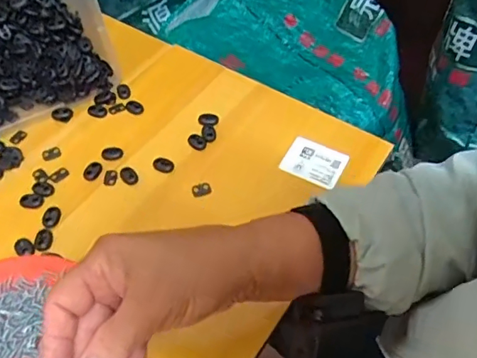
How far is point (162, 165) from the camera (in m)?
0.496
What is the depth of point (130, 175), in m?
0.488
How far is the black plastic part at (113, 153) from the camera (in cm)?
50.7
